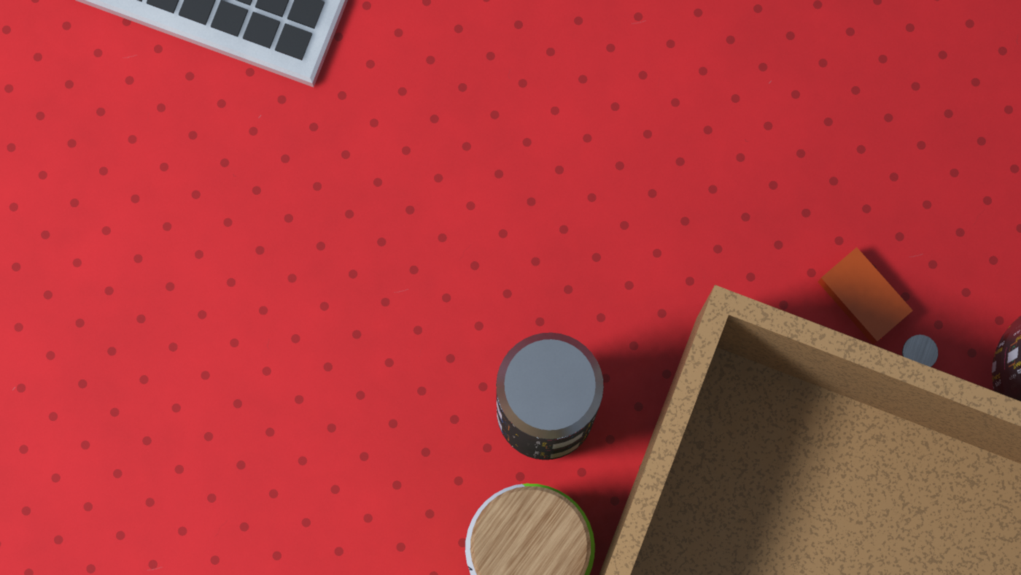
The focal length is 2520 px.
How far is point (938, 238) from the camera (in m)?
1.39
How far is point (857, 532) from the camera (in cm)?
136.4
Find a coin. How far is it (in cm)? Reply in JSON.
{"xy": [920, 349], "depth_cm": 138.0}
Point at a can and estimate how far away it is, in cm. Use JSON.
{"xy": [548, 395], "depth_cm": 124.3}
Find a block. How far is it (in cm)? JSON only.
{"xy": [865, 295], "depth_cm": 137.1}
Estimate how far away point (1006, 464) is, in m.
1.37
